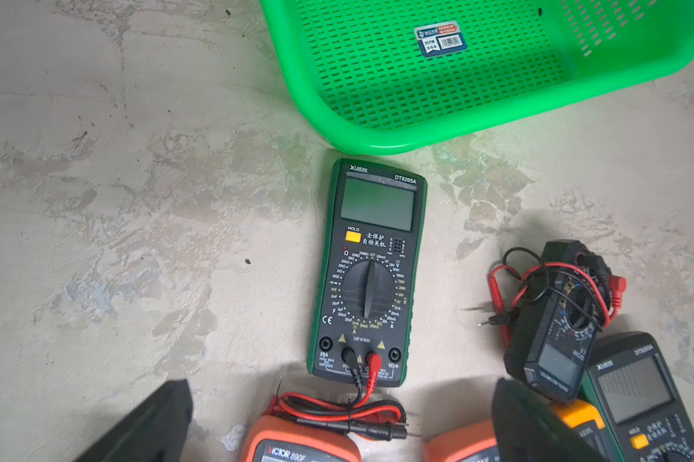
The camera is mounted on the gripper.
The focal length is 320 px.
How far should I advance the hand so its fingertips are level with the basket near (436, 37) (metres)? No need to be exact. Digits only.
0.32

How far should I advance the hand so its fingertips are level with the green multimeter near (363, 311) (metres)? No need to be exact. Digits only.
0.13

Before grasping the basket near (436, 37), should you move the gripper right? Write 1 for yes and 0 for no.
1

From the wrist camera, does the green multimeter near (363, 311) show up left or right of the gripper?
right

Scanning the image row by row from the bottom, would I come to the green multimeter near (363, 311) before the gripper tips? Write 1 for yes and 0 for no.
0

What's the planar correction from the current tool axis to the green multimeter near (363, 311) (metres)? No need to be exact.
right: 0.01 / down: 0.09

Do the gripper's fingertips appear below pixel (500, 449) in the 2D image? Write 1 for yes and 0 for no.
0

